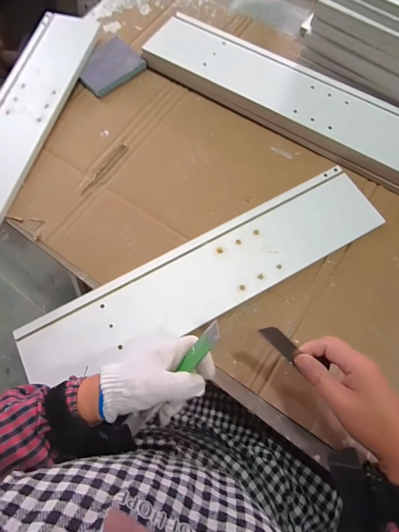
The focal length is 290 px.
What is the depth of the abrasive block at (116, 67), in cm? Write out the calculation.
Endpoints: (82, 84), (133, 49)
Actual size: about 12.1 cm
Size in the image = sqrt((133 - 82)^2 + (84 - 49)^2) = 62 px
Depth = focal length * actual size / size in the image = 290 * 12.1 / 62 = 56.6 cm
